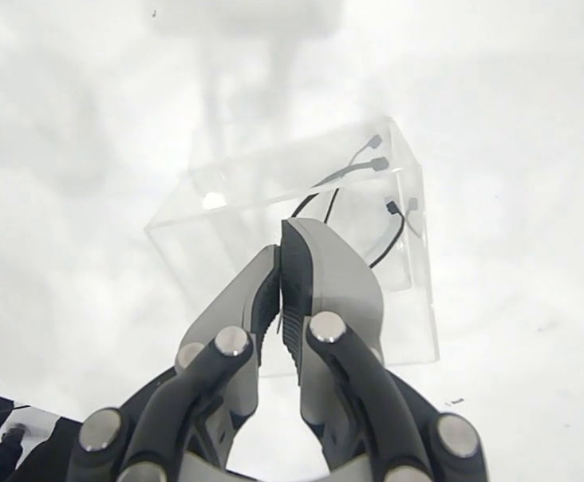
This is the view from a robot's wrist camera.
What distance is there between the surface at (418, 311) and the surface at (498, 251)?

0.049 metres

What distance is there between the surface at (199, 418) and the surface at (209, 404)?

0.003 metres

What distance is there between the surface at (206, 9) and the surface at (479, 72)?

0.094 metres

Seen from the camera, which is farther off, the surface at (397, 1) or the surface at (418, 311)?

the surface at (418, 311)

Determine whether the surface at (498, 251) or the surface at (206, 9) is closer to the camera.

the surface at (206, 9)

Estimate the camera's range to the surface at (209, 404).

0.072 metres

